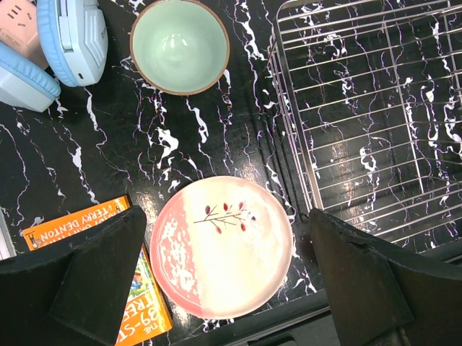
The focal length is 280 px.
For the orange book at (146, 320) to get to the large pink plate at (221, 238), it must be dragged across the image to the right.
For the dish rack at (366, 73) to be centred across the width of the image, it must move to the left.
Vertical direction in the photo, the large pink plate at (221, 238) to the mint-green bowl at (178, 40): up.
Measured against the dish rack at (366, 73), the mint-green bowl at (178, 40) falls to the left in the image.
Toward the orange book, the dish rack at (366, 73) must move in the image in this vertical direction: down.
